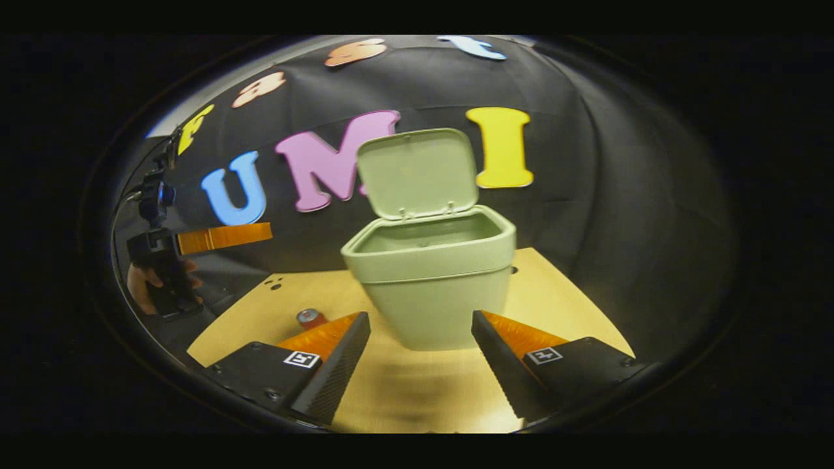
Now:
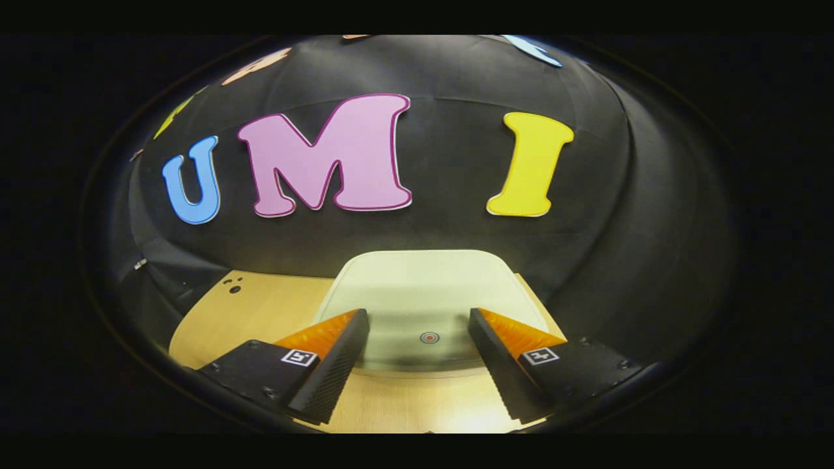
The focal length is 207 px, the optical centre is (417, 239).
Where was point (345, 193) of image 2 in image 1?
[365, 186]
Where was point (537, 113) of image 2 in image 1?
[492, 105]
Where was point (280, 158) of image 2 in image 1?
[315, 164]
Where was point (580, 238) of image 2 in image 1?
[575, 203]
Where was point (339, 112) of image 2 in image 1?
[351, 127]
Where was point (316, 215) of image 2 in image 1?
[348, 205]
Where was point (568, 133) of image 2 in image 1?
[523, 116]
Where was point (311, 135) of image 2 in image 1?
[335, 145]
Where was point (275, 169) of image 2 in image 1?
[311, 172]
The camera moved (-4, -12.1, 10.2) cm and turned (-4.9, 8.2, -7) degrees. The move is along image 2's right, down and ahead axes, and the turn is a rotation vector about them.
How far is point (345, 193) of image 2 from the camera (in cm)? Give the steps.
Match in image 1: (365, 186)
Lens distortion: too large to triangulate
Depth by eye ≈ 38.3 cm
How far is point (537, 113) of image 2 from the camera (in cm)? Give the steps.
Match in image 1: (492, 105)
Lens distortion: too large to triangulate
Depth by eye ≈ 28.1 cm
